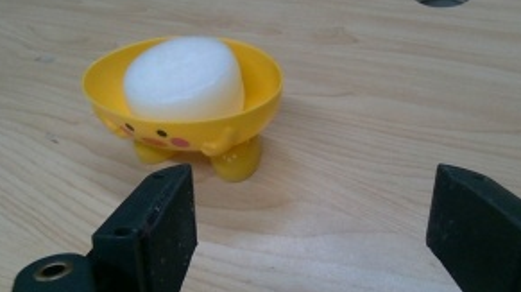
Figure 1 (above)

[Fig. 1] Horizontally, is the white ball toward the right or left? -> Left
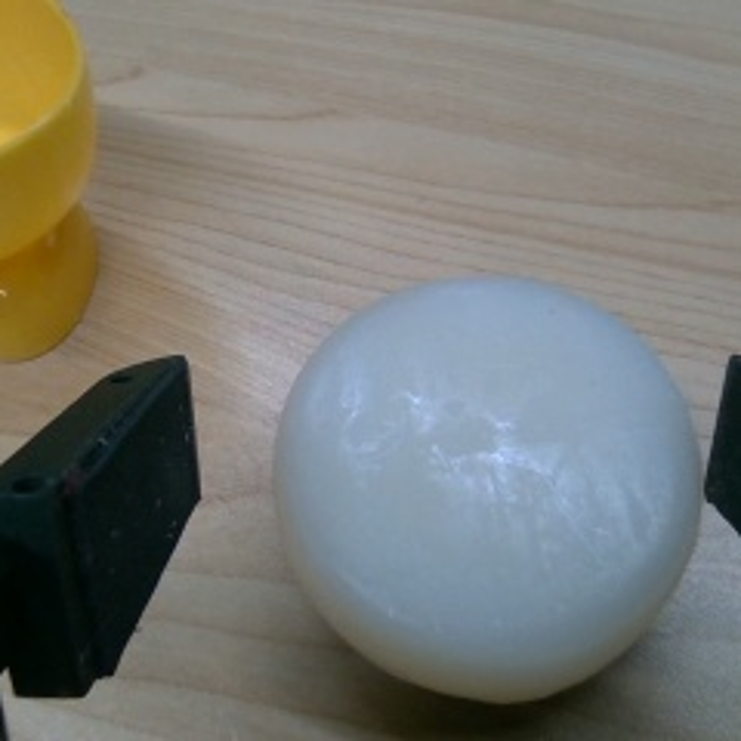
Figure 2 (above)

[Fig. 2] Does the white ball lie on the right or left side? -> Right
